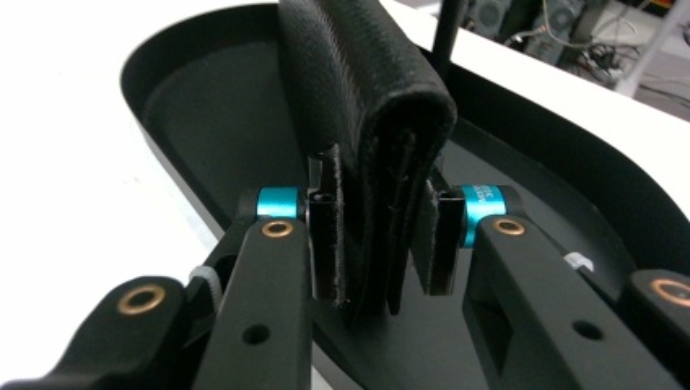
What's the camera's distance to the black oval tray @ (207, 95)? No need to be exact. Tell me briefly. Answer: Maybe 22 cm.
